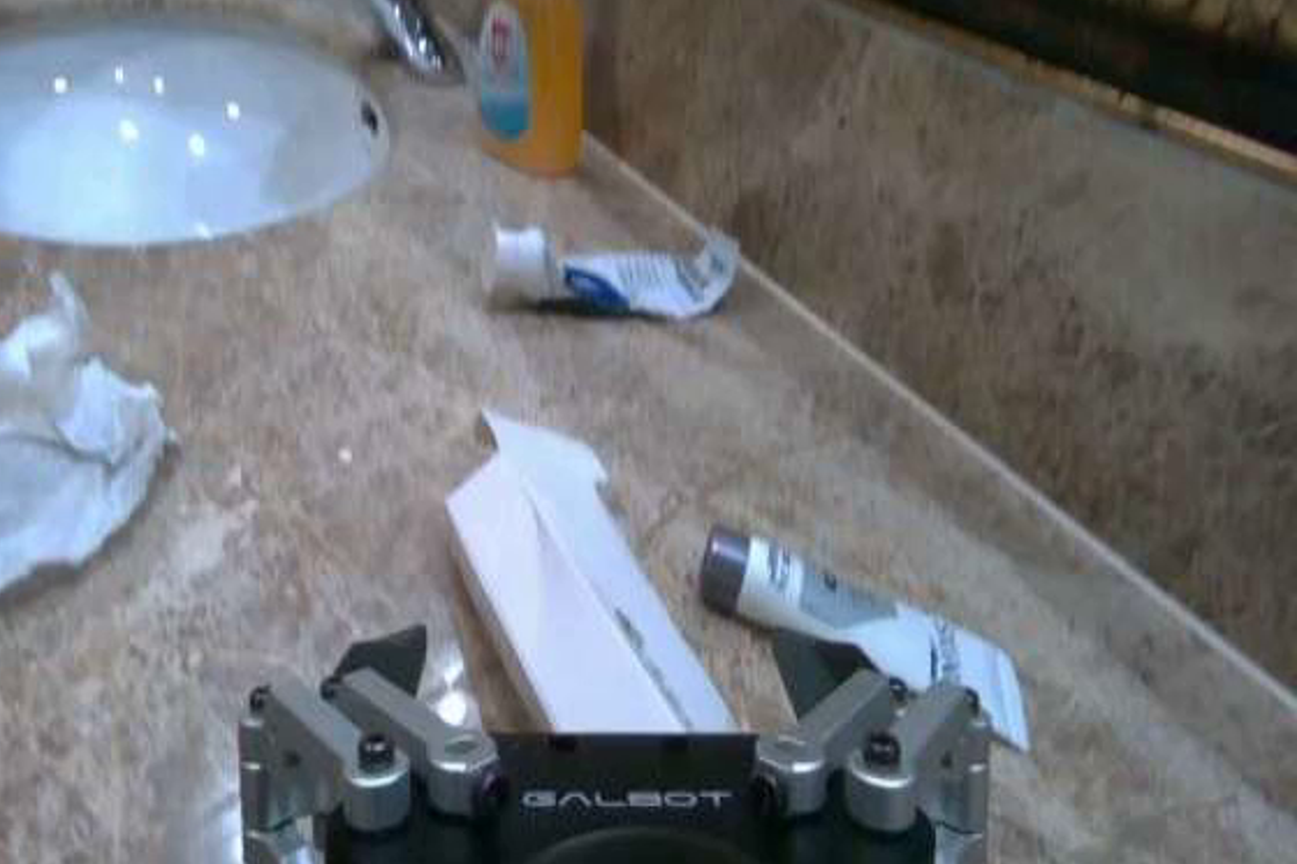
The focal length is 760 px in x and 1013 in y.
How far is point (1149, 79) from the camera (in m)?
0.283
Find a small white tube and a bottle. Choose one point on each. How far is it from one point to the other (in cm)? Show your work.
Small white tube: at (753, 580), depth ≈ 26.5 cm
Bottle: at (526, 82), depth ≈ 51.6 cm
Offset in the image plane ≈ 23.1 cm
Depth offset = 51.6 - 26.5 = 25.1 cm
Distance = sqrt(offset in the image plane^2 + depth offset^2) = sqrt(23.1^2 + 25.1^2) = 34.1 cm
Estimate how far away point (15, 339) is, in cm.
30.9
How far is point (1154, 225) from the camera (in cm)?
28.8
